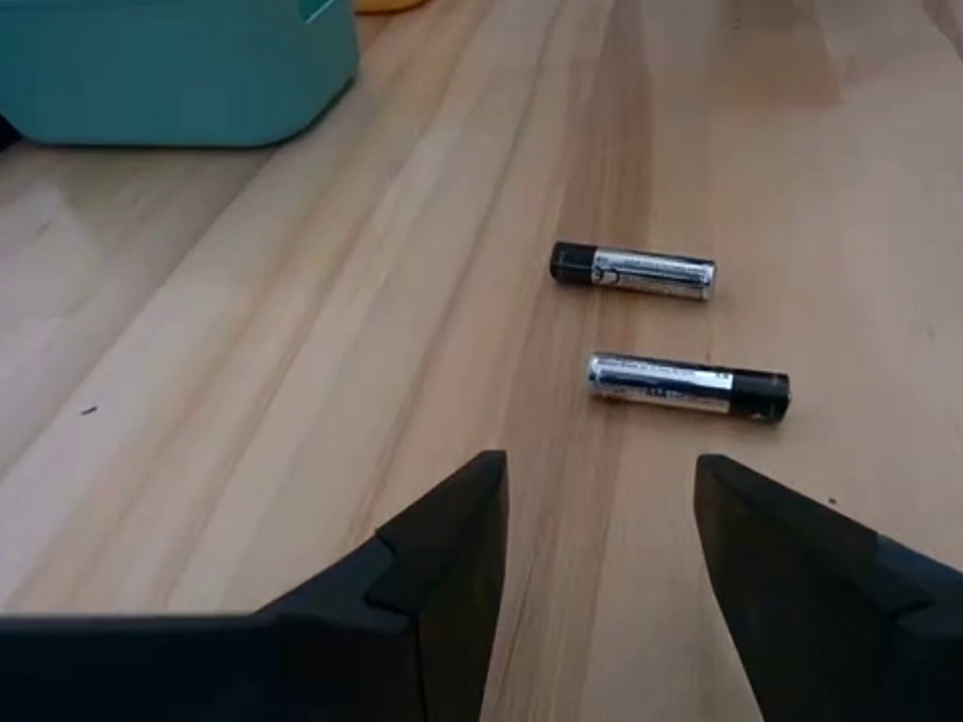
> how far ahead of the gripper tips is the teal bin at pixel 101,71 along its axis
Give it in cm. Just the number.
15.5
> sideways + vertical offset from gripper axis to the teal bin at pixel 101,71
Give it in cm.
left by 16.7; up by 7.7
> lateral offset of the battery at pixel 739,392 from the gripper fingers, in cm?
right by 3.2
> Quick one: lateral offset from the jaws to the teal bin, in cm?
left by 16.7
